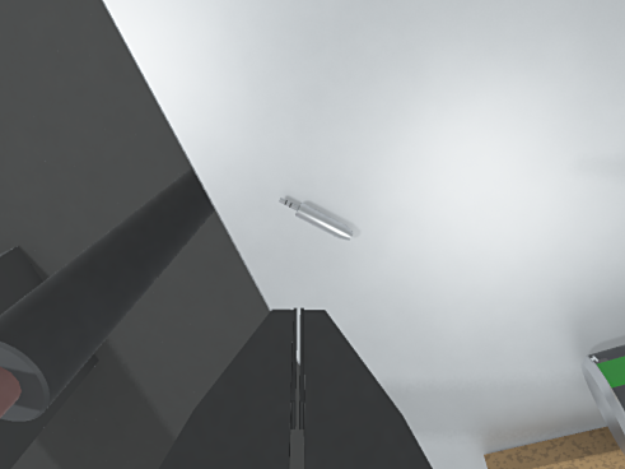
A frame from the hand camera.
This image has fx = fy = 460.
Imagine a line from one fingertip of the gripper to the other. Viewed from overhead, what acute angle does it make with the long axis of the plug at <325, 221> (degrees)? 26°
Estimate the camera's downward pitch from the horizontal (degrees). 66°
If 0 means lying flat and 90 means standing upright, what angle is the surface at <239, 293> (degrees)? 0°
